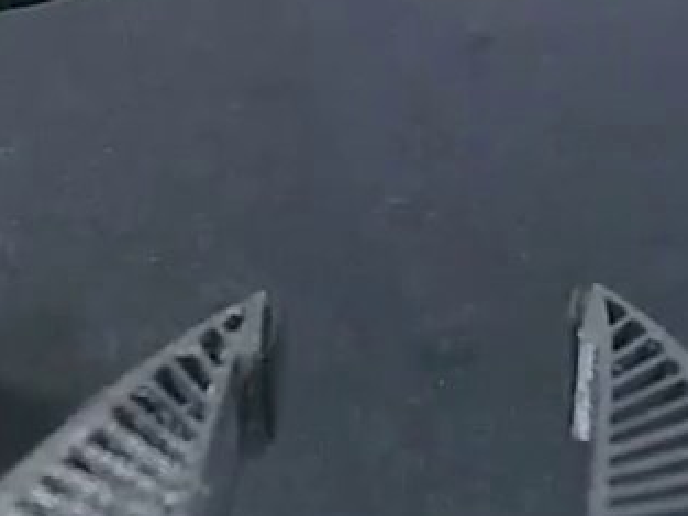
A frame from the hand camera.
> Say how much deeper the point at column 429, row 326 sits than the point at column 647, row 438. No need to be exact. Spell it out.
nineteen centimetres
> Say how much deeper the point at column 530, row 102 sits than the point at column 23, row 380. No need to be exact. Spell it out.
five centimetres
> Say how much deeper the point at column 409, row 29 sits than the point at column 339, row 367. No need to be exact. Spell it out.
ten centimetres
> how far away is the point at column 647, row 438 from the point at column 530, row 102
No need to be exact. Spell it out.
twenty-six centimetres
> what is distance of the point at column 664, row 503 to the camera
No need to be exact. Spell it out.
nine centimetres
